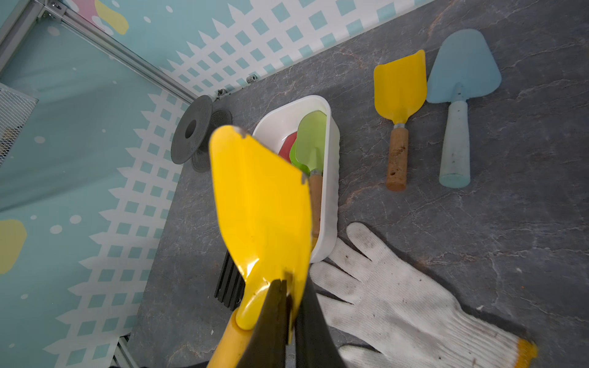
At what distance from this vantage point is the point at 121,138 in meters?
0.61

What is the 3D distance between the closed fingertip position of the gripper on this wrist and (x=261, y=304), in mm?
37

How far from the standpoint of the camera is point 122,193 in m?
0.61

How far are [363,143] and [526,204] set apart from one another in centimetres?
18.5

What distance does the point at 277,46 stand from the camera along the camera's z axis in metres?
0.51

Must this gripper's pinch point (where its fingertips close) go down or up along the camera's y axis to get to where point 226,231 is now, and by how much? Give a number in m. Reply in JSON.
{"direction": "up", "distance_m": 0.021}

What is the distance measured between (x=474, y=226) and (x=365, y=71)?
0.898 feet

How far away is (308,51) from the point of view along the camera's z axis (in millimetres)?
504

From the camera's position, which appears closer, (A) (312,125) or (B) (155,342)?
(A) (312,125)

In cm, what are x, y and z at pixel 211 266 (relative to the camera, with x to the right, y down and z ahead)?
(-17.1, 17.9, 45.1)

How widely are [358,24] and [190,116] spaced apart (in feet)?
1.59

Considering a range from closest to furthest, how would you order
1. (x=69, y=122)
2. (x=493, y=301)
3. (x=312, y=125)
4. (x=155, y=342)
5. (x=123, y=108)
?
(x=493, y=301), (x=312, y=125), (x=155, y=342), (x=69, y=122), (x=123, y=108)

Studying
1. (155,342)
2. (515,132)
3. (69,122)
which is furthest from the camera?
(69,122)

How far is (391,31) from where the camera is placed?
14.11 inches

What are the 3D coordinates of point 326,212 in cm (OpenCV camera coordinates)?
(4.6, 4.0, 25.6)

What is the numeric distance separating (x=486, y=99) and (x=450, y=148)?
0.285ft

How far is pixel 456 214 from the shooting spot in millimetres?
230

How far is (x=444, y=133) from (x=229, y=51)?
529 millimetres

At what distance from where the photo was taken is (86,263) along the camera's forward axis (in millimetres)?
544

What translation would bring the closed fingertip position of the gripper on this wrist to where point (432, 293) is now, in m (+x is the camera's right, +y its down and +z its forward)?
(0.148, 0.061, 0.119)

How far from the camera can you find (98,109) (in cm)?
57.4

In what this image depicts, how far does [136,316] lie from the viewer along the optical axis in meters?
0.62

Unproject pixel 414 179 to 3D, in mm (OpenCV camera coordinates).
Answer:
(161, 2, 266)

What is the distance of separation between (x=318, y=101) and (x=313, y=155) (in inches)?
3.14

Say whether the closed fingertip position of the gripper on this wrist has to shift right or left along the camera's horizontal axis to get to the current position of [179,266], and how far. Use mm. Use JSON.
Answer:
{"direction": "left", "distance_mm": 280}

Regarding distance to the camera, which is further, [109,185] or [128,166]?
[128,166]
